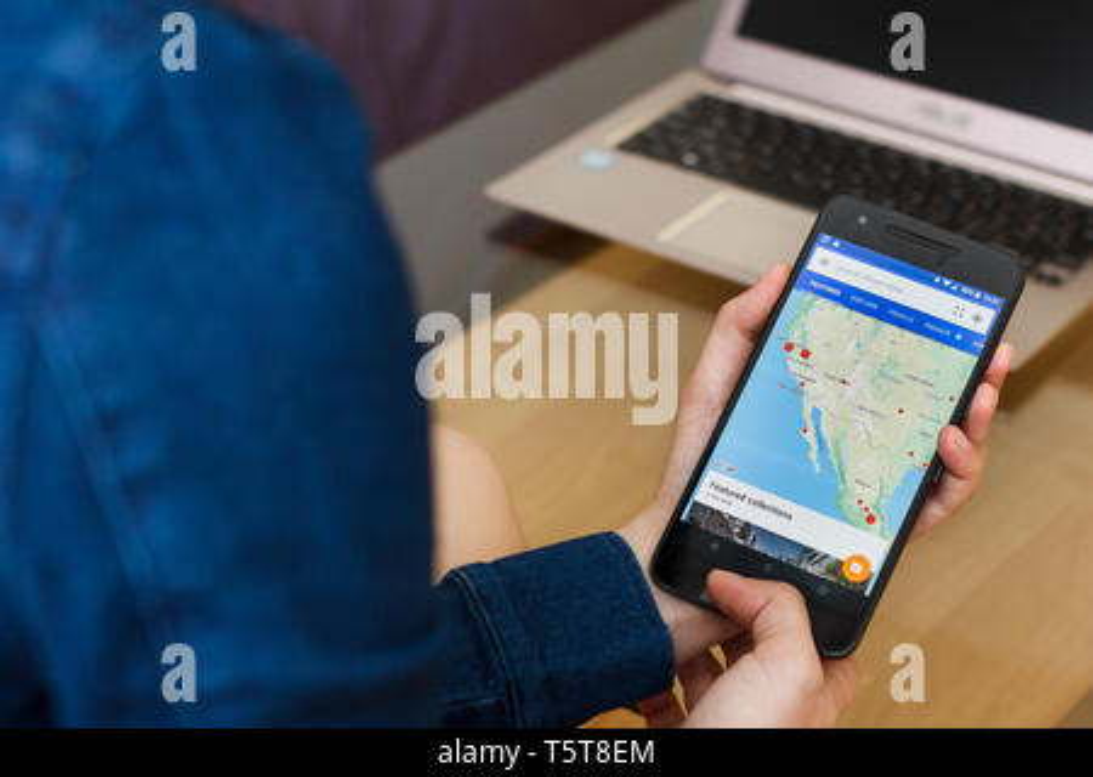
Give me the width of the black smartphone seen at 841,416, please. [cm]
roughly 6.9 cm

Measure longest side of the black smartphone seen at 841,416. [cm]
roughly 14.2 cm

